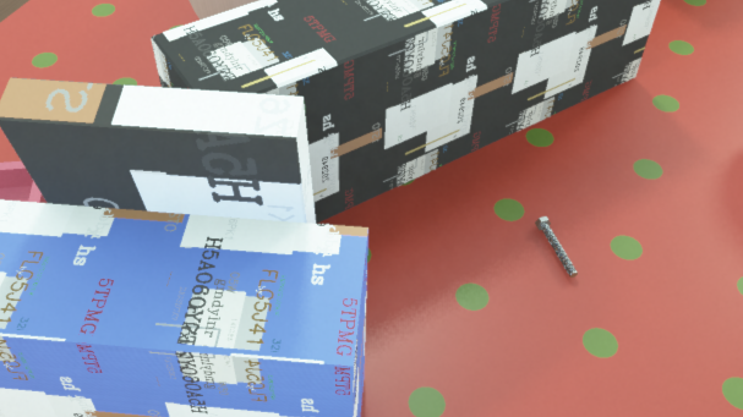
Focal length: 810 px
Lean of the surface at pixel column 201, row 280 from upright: 90 deg
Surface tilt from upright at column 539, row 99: 0 deg
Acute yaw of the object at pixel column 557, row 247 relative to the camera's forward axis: 19 deg
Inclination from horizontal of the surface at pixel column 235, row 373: 90 deg
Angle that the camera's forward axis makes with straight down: 42 deg
